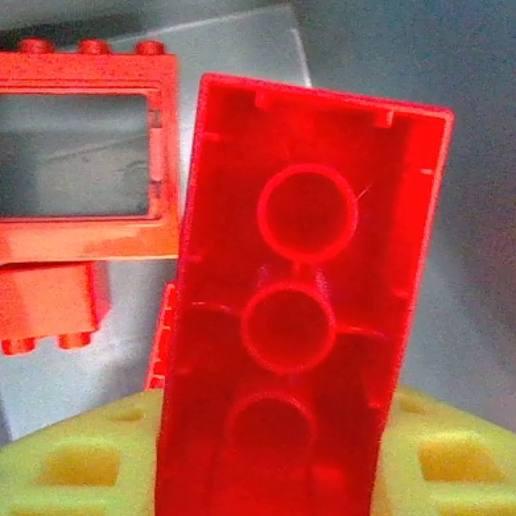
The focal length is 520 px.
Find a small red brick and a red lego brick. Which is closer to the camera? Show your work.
Small red brick: pixel (37, 304), depth ≈ 14.2 cm
Red lego brick: pixel (301, 298), depth ≈ 6.1 cm
Depths: 6.1 < 14.2
Closer to the camera: red lego brick
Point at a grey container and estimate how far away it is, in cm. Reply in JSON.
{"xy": [453, 60], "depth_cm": 9.8}
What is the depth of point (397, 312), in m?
0.060
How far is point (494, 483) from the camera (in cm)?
5.9
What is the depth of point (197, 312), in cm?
6.2
